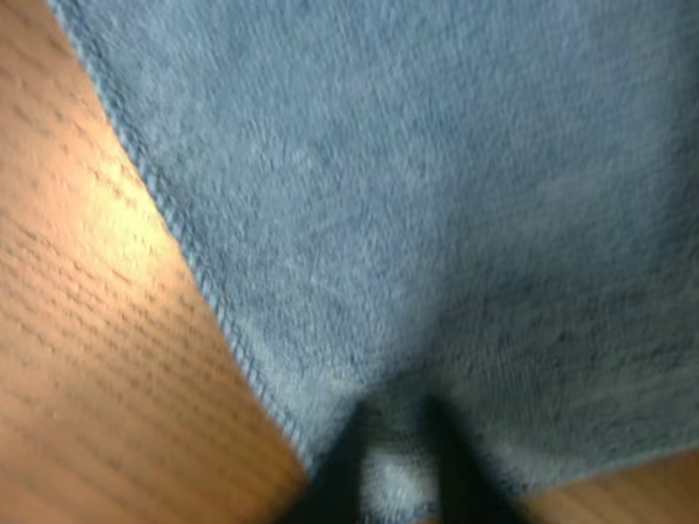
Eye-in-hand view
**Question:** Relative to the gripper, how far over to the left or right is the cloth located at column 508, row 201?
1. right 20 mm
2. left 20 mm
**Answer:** 1

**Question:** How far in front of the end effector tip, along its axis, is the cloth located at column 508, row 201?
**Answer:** 7 mm

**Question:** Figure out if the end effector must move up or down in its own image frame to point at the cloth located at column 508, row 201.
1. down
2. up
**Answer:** 2

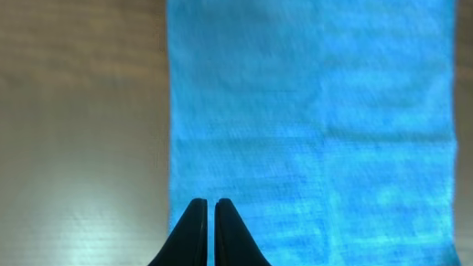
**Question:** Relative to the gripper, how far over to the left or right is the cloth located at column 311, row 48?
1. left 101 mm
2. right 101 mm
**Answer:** 2

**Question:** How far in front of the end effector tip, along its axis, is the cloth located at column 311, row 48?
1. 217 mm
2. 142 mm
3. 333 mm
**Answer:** 1

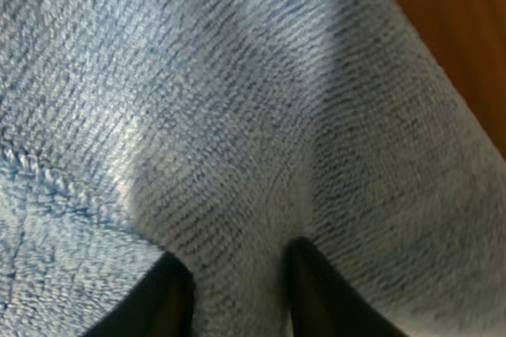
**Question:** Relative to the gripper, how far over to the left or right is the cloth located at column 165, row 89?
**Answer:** left 16 mm

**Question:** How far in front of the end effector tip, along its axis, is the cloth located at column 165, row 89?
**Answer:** 7 mm

